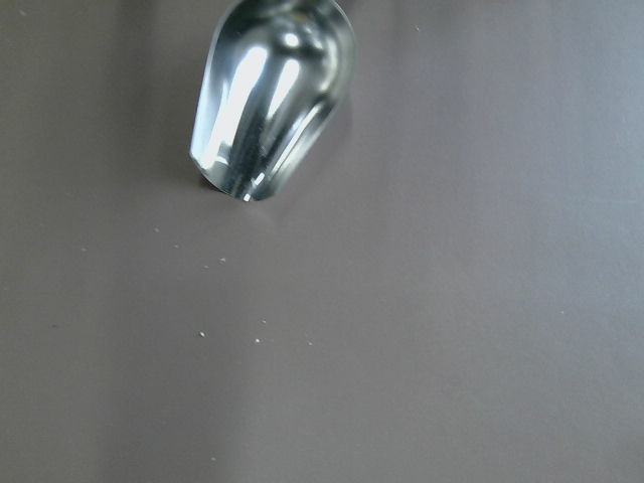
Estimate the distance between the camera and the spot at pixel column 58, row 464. about 12.8in
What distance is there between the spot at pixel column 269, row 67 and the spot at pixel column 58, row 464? about 12.4in
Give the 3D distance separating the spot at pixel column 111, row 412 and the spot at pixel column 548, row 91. about 15.6in
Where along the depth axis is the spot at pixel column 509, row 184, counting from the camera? about 13.5in
